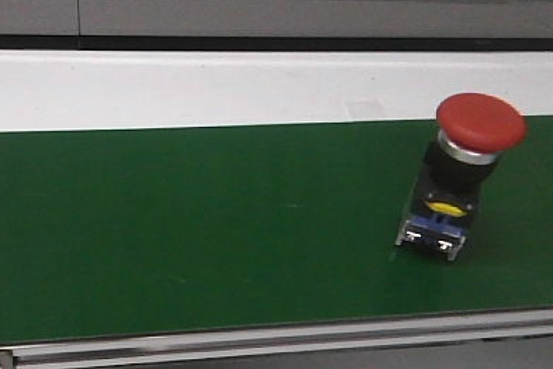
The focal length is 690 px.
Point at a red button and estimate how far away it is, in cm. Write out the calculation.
Location: (483, 124)
Endpoints: (439, 123), (525, 123)
Apparent size = 525 − 439 = 86 px
True size ≈ 3.7 cm
Depth = focal length × true size ÷ apparent size = 690 × 3.7 ÷ 86 = 29.7 cm
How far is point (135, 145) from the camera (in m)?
0.397
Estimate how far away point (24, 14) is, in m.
0.569
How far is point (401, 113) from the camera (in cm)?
56.2
